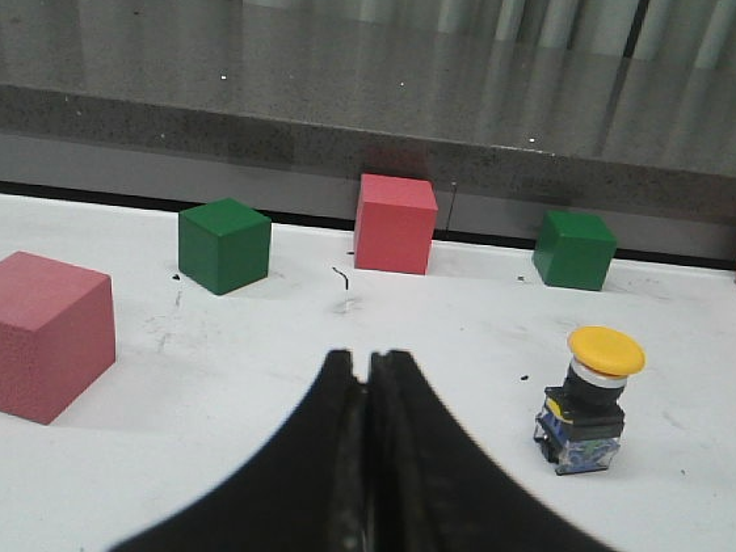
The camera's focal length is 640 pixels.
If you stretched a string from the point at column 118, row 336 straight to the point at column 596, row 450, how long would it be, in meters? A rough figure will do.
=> 0.29 meters or so.
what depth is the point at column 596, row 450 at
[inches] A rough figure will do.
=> Depth: 14 inches.
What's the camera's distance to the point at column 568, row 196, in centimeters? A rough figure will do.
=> About 57 centimeters from the camera.
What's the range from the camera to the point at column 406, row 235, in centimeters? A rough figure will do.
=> That's 51 centimeters.
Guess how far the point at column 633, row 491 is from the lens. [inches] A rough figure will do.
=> Somewhere near 14 inches.
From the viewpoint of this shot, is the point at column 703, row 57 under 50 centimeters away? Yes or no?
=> no
